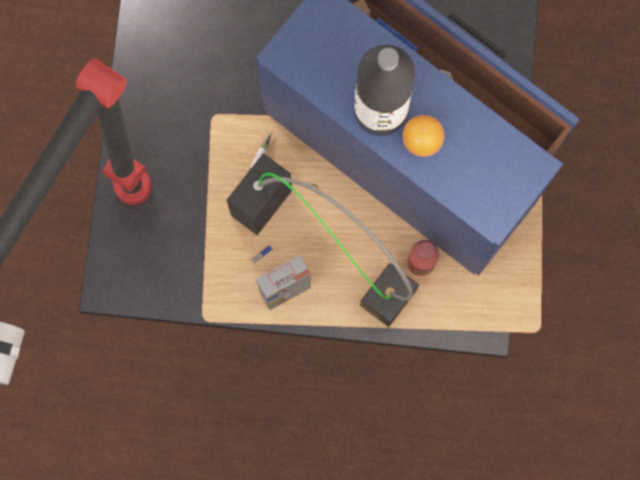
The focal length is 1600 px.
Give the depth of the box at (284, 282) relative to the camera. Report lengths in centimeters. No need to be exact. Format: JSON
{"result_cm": 278}
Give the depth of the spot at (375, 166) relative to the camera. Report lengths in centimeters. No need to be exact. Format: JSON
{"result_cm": 275}
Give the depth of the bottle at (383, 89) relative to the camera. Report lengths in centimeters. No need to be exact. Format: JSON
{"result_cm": 241}
